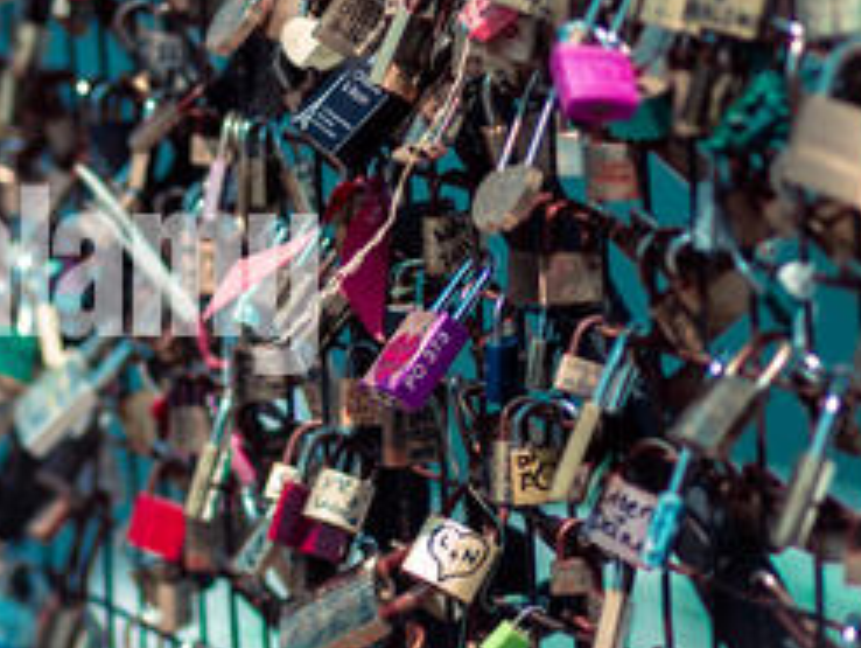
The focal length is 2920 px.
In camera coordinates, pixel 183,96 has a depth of 140.5 cm.
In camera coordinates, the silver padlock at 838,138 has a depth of 106.9 cm.
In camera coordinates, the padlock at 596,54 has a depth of 113.4 cm.
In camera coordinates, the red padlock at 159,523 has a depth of 144.5 cm.
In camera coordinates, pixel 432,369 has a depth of 122.8 cm.
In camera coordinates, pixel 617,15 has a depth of 114.7 cm.
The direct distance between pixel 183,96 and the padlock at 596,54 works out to 31.2 cm.
